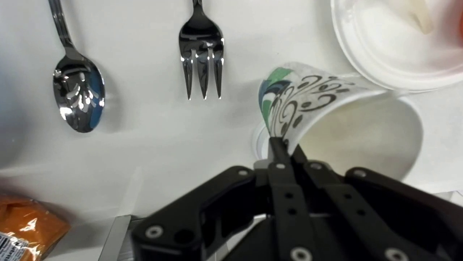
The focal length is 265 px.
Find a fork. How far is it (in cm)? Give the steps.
Pixel: (201, 38)
Endpoints: (179, 50), (223, 49)
Span in the image = sqrt((223 - 179)**2 + (50 - 49)**2) = 44 px
True span ~ 4.1 cm
Distance from the camera = focal length * true span / span in the image = 265 * 4.1 / 44 = 24.7 cm
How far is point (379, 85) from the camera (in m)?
0.278
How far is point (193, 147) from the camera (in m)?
0.316
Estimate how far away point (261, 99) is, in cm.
23.2
